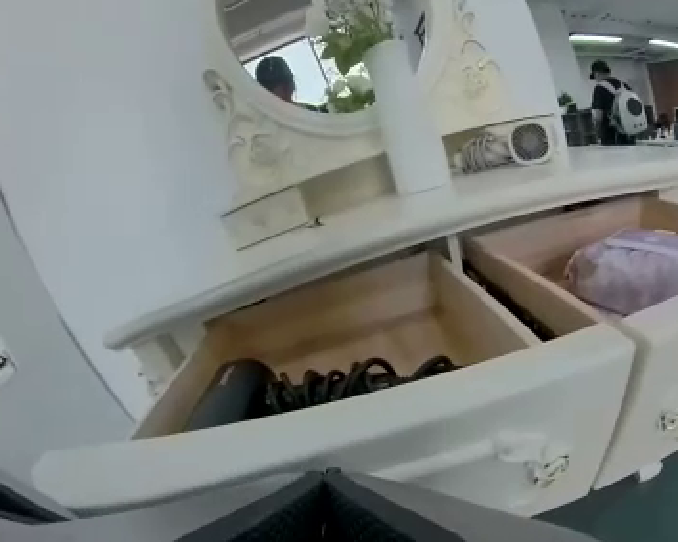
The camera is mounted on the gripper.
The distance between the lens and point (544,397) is 4.0 inches.
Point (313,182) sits 23.4 inches from the camera.
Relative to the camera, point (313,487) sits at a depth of 3.2 inches.
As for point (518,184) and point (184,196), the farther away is point (184,196).
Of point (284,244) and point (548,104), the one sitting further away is point (548,104).
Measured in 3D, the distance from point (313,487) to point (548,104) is 36.1 inches.
